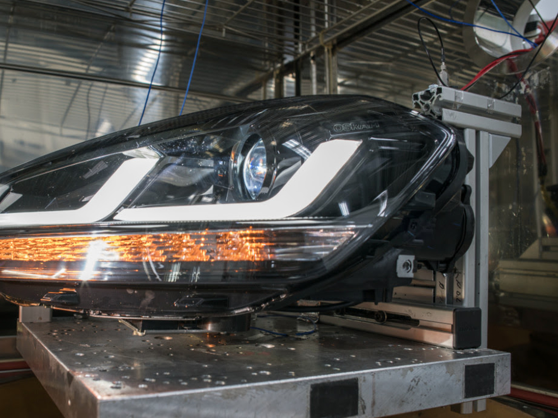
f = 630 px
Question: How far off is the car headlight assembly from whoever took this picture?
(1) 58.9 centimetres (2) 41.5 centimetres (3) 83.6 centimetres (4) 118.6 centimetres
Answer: (1) 58.9 centimetres

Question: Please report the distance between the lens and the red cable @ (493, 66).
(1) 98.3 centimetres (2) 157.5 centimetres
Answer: (1) 98.3 centimetres

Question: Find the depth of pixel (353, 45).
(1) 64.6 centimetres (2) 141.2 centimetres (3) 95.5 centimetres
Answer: (2) 141.2 centimetres

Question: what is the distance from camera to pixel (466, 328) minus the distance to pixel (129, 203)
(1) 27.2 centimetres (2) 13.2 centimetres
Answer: (2) 13.2 centimetres

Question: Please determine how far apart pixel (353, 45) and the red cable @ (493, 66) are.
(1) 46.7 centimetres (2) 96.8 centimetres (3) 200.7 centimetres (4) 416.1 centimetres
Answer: (1) 46.7 centimetres

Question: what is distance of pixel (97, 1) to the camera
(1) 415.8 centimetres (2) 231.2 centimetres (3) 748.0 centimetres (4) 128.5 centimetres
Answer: (4) 128.5 centimetres

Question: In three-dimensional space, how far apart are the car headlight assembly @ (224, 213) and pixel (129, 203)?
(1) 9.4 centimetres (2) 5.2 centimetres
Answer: (1) 9.4 centimetres

